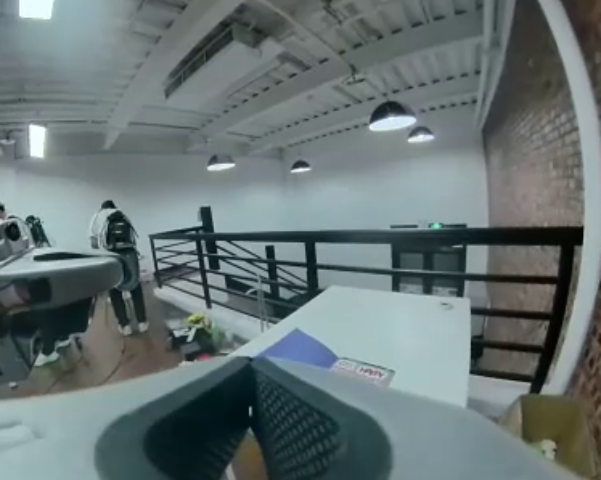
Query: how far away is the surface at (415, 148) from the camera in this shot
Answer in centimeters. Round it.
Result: 551 centimeters
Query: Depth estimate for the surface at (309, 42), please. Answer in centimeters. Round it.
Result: 237 centimeters
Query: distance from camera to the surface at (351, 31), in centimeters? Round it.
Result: 224 centimeters
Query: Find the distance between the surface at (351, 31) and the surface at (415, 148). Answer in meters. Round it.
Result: 3.90 meters
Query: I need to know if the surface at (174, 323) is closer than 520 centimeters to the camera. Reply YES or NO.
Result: YES
